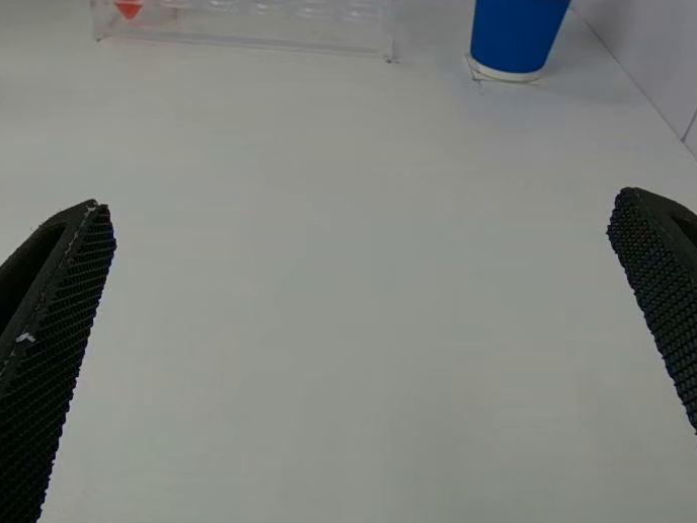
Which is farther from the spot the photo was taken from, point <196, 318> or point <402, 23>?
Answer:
point <402, 23>
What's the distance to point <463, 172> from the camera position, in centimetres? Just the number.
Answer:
40
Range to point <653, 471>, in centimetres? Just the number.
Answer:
26
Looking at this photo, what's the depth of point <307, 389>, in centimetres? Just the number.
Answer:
27
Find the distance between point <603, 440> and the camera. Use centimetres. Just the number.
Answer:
26
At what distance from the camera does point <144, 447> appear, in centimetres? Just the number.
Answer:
24
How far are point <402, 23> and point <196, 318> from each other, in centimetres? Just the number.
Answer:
40
